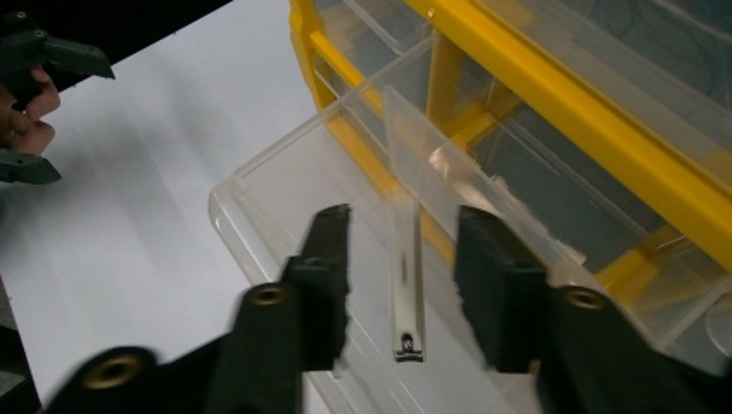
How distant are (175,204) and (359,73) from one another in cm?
22.4

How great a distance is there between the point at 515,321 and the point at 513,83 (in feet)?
0.251

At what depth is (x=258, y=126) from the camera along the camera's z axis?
1.240 feet

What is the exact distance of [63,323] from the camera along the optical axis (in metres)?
0.316

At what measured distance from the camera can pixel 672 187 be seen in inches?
3.63

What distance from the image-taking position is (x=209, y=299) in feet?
1.026

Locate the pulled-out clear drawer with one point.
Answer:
(261,183)

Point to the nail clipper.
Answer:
(410, 285)

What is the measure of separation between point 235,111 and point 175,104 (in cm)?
7.1

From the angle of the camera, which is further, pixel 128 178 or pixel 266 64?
pixel 266 64

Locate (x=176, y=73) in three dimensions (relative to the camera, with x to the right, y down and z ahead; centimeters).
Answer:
(-21.0, -15.2, 41.8)

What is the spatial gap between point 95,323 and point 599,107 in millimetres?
381

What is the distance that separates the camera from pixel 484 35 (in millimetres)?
118

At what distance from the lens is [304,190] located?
13.59 inches

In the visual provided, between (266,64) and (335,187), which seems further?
(266,64)

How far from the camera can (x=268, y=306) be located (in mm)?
66

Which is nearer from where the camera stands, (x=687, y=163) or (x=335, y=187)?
(x=687, y=163)

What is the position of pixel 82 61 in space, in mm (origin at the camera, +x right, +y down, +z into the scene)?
(-213, -111, 280)

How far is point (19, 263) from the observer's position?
34.2 cm
